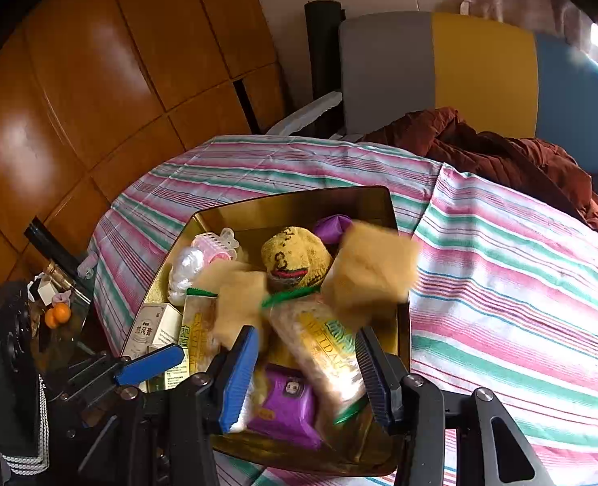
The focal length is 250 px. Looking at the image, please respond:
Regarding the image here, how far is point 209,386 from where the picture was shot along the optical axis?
0.068 meters

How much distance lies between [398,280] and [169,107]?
3.581ft

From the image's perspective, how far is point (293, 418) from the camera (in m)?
0.143

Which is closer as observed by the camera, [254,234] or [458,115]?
[254,234]

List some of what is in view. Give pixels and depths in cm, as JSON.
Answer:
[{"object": "blurred yellow sponge", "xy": [372, 267], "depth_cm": 15.3}, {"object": "gold tray", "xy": [291, 204], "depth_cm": 32.8}, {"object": "striped cloth", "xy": [509, 287], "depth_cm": 20.0}, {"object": "snack bag", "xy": [327, 347], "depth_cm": 16.0}, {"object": "purple packet", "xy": [287, 408], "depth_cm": 14.9}]

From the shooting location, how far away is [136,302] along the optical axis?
33.3 centimetres

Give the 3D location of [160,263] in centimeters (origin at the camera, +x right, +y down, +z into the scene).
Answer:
(-24.2, 3.1, 38.7)

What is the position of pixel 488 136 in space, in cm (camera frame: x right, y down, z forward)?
(41.2, -24.9, 39.5)

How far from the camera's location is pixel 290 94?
1.363 m

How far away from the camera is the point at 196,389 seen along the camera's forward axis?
65 millimetres

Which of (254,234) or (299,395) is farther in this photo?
(254,234)

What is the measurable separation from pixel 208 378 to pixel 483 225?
343 millimetres

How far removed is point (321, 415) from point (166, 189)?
67.8 centimetres

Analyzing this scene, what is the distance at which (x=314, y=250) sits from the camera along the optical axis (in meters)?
0.242

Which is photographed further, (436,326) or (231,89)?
(231,89)

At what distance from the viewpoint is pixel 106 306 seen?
35.7 cm

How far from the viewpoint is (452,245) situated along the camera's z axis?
26.3 centimetres

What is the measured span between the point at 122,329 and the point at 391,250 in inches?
15.51
